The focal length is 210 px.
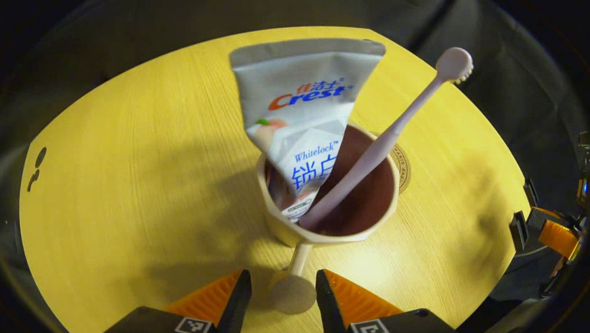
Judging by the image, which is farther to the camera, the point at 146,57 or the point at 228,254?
the point at 146,57

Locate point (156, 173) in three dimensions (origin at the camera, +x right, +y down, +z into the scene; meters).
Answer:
(-0.164, 0.005, 0.202)

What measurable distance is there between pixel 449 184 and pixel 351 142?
21.9 centimetres

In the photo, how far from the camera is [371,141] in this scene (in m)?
0.127

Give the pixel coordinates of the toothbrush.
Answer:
(389, 141)

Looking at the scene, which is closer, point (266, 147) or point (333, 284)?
point (266, 147)

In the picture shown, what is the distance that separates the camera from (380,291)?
16.2cm

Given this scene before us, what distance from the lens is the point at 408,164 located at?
0.243 meters

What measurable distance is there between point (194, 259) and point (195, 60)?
1.239ft

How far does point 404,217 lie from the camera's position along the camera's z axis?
205 mm

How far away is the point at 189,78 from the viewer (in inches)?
11.08

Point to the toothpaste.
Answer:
[300,115]

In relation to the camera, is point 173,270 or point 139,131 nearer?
point 173,270

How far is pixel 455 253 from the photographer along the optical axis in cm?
18.6

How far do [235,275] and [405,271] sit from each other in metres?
0.180

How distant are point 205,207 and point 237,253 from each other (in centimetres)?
6.3

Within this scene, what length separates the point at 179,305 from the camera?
70 millimetres

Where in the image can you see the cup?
[368, 204]

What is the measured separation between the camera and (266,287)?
15.8 centimetres

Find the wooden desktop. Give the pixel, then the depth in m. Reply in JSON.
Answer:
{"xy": [135, 205], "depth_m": 0.180}

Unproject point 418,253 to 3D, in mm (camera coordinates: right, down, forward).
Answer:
(145, 109, 184)
